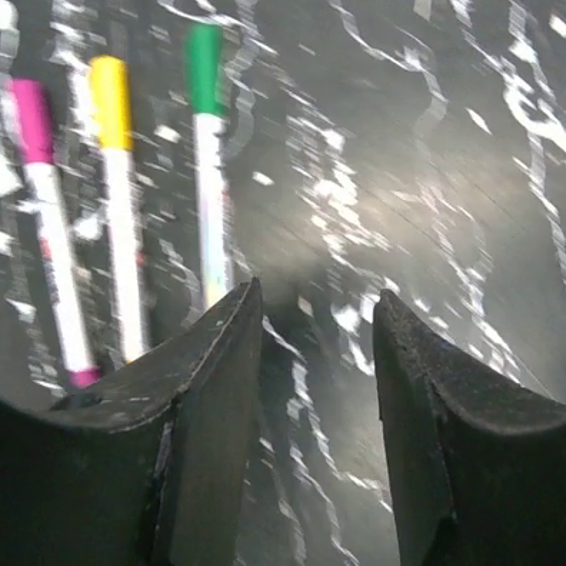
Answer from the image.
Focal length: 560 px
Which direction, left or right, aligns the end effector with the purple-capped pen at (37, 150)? Left
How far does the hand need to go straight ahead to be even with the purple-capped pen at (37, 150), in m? 0.102 metres
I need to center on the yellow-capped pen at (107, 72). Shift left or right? Left
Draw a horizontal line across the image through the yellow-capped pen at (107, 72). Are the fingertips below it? Yes
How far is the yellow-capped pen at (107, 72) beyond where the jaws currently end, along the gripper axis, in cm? 13.0 centimetres
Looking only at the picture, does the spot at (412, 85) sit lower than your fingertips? No
